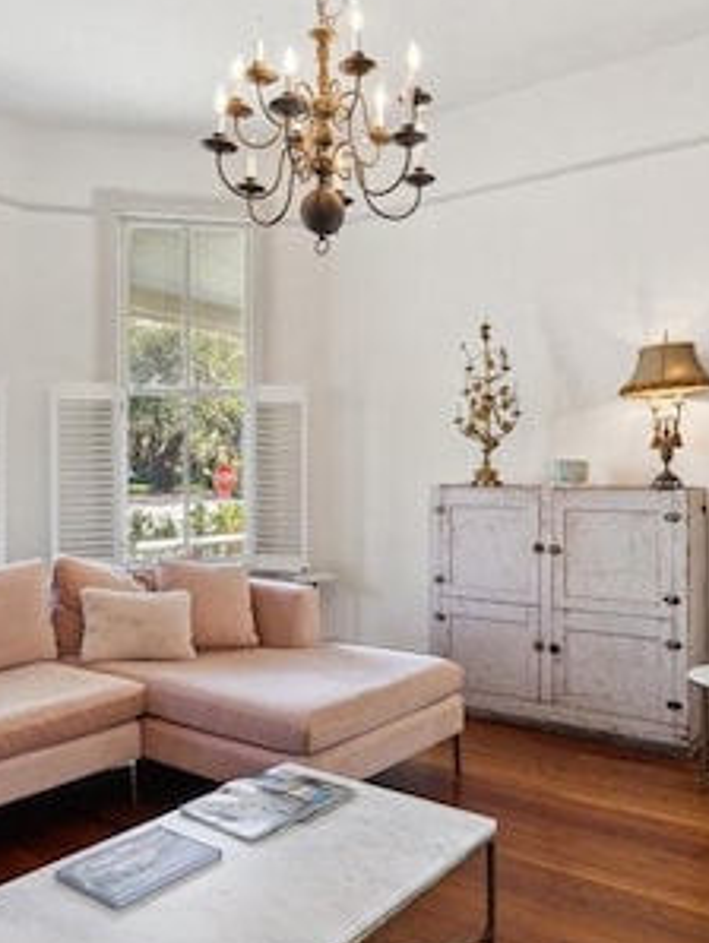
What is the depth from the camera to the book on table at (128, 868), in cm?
203.5
